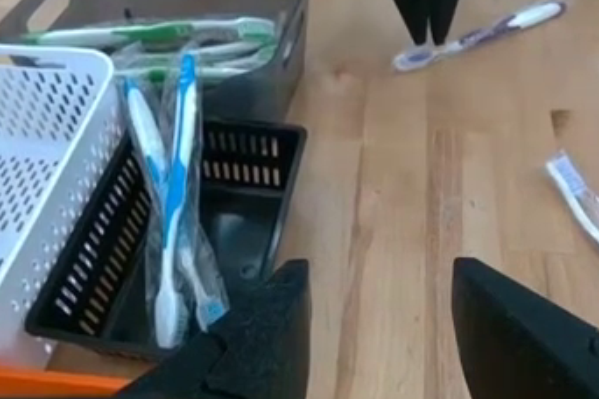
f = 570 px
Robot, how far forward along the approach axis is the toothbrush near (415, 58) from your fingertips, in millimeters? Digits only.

383

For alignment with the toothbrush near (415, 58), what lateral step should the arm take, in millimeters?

64 to the right

